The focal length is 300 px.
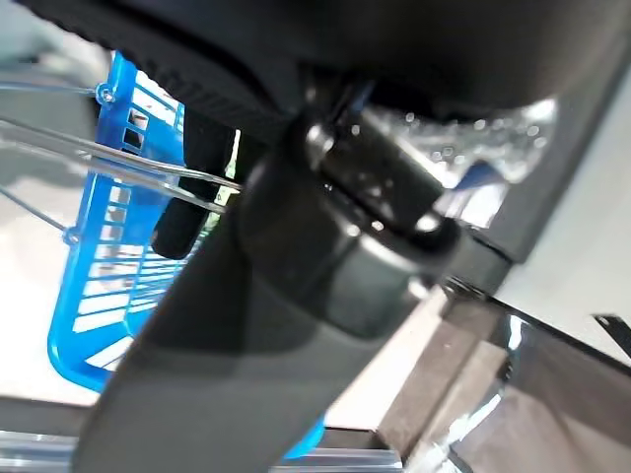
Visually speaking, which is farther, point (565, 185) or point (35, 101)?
point (565, 185)

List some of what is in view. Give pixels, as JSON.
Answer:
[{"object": "blue basket", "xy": [100, 295]}]

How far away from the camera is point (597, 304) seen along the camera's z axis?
0.62 m

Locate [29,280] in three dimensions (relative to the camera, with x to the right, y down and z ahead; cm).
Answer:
(-46.5, 4.6, 46.5)

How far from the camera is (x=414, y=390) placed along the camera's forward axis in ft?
3.08

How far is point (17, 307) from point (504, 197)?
2.995 ft

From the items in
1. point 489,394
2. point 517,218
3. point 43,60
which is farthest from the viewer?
point 489,394

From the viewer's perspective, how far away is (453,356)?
0.89 m

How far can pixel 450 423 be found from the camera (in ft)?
2.93

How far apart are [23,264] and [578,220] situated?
1.10 m

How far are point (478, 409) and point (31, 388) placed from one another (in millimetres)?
1123

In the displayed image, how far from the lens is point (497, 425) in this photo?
2.982 ft

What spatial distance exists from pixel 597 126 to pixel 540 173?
0.23m

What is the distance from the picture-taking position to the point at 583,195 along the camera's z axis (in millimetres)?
705

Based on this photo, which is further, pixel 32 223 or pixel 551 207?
pixel 551 207

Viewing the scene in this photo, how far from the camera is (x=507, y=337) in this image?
2.874ft

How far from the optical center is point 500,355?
89.1 cm

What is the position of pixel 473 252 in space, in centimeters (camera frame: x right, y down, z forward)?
(35.2, 0.3, 68.8)
